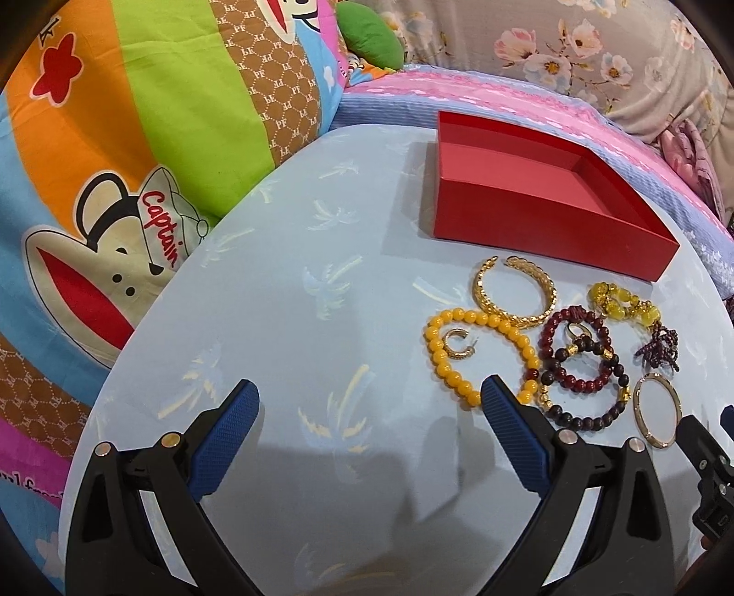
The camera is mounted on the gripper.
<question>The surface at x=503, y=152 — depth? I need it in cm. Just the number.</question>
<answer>33.0</answer>
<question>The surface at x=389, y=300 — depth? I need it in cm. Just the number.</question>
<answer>16.8</answer>
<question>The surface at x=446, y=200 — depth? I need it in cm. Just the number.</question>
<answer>17.5</answer>
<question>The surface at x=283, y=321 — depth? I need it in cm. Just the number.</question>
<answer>16.1</answer>
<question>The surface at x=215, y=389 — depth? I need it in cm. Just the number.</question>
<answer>13.2</answer>
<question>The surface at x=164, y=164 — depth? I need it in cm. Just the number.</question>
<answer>19.3</answer>
